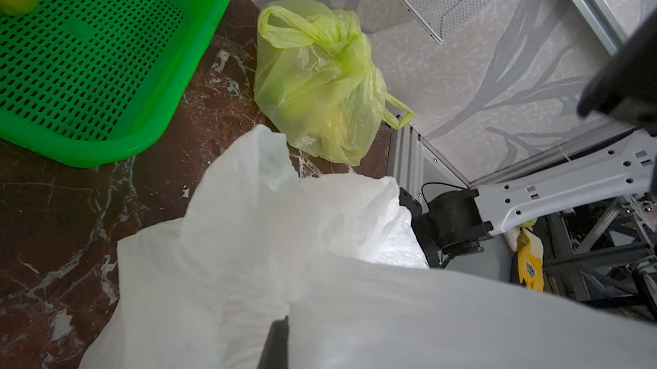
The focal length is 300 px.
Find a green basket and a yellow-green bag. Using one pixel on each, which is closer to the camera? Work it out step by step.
Green basket: at (71, 78), depth ≈ 32.5 cm
Yellow-green bag: at (319, 86), depth ≈ 42.8 cm
Comparison: 32.5 < 42.8
Answer: green basket
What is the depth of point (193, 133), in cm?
39.1
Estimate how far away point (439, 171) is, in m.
0.745
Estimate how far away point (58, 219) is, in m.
0.273
